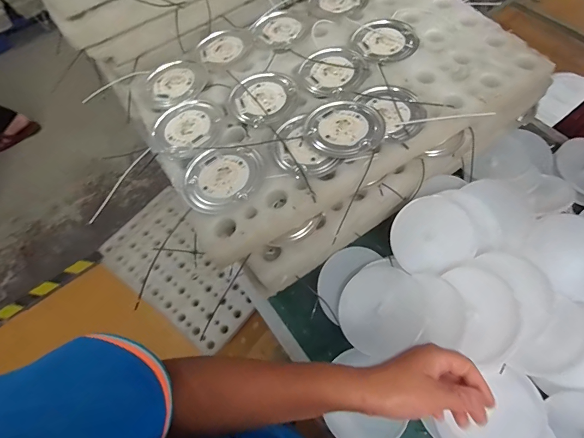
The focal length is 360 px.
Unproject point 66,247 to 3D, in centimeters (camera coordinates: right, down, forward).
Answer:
(-92.9, 11.3, 159.9)

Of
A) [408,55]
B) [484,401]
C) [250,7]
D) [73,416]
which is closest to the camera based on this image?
[73,416]

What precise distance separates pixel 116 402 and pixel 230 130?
342mm

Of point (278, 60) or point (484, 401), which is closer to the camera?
point (484, 401)

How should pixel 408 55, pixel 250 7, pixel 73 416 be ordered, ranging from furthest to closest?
pixel 250 7
pixel 408 55
pixel 73 416

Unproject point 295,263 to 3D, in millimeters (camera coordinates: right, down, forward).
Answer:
(6, 54, 453)

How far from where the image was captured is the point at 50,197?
5.767 feet

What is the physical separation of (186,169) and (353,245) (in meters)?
0.251

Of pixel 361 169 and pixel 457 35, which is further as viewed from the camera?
pixel 457 35

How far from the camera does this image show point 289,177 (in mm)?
451

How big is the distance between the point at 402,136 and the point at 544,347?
303 millimetres

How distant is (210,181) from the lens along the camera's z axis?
18.14 inches

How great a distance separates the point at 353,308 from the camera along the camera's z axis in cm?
48.4

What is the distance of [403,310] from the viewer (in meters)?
0.462

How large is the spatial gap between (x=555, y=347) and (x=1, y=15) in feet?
9.763

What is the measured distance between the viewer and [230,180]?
0.456 metres

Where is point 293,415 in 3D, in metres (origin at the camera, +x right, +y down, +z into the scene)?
(0.003, 0.173, 0.332)

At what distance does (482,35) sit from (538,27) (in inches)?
76.67

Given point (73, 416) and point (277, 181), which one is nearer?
point (73, 416)

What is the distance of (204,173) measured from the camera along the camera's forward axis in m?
0.468

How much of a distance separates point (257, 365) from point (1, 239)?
1.786m

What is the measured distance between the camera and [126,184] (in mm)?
1682

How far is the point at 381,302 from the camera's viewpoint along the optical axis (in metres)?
0.475
